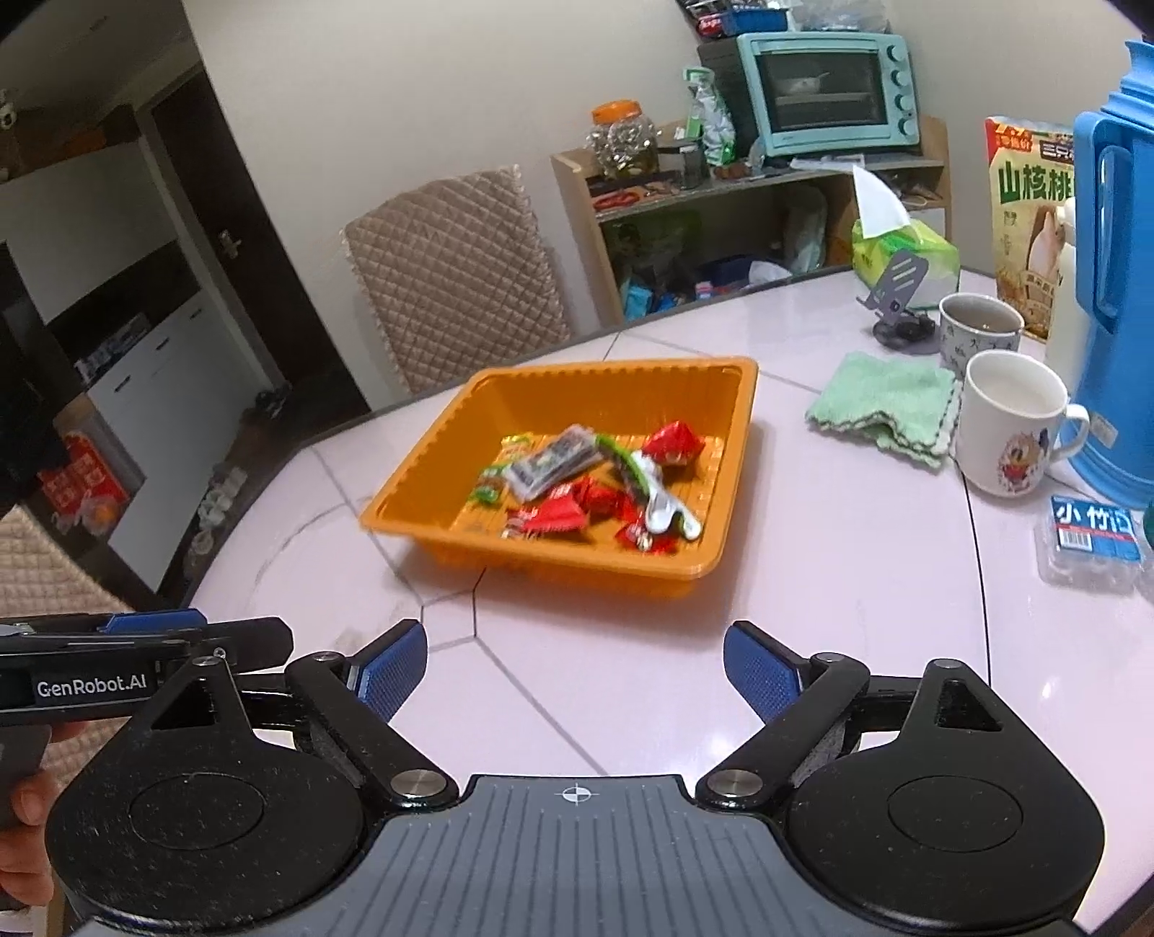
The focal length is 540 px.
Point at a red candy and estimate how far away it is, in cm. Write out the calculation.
Pixel: (675, 444)
Endpoints: (658, 464), (689, 428)
Size in the image = √((689 - 658)² + (464 - 428)²) = 48 px
Physical size ≈ 3.6 cm
Distance from the camera = focal length · physical size / size in the image = 540 · 3.6 / 48 = 40.5 cm
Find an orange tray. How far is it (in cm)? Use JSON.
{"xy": [627, 401], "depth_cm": 46.9}
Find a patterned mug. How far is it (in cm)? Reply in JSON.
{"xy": [971, 313], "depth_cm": 39.6}
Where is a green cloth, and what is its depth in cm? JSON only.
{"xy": [903, 404], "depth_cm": 38.1}
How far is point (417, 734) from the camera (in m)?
0.33
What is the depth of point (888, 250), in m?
0.49
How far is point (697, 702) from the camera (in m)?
0.30
